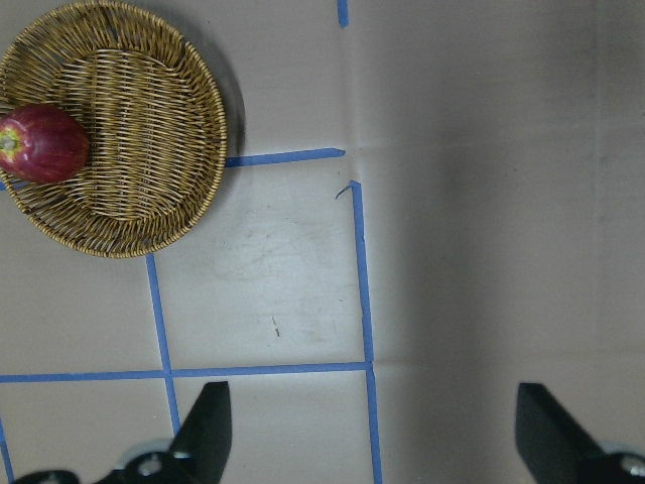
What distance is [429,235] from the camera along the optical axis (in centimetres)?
48.7

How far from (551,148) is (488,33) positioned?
4.93 inches

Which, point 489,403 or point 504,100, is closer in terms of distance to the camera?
point 504,100

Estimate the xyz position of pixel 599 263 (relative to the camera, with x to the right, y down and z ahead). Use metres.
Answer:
(0.272, 0.022, 0.478)

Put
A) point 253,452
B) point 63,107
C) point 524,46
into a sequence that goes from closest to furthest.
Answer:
point 524,46 < point 63,107 < point 253,452

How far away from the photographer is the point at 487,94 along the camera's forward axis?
45.1 centimetres

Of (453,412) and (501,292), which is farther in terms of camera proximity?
(453,412)

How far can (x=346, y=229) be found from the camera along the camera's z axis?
1.619ft

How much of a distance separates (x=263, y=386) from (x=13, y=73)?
1.384ft

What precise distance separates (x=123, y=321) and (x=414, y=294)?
331 mm

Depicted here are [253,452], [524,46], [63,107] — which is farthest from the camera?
[253,452]

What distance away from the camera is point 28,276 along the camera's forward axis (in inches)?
21.16

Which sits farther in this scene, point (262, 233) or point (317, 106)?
point (262, 233)

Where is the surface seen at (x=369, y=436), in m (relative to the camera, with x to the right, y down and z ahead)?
(0.044, 0.223, 0.542)

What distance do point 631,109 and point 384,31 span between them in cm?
24.5

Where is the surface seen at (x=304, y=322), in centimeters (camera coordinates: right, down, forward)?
(-2.9, 8.8, 52.0)

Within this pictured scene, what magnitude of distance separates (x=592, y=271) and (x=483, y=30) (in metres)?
0.263

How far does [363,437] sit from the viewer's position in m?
0.544

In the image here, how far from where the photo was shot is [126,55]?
0.471m

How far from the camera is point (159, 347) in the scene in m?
0.543

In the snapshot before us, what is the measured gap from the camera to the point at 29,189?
19.46 inches

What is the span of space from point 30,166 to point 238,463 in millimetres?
400

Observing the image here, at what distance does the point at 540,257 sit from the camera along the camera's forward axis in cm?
48.1
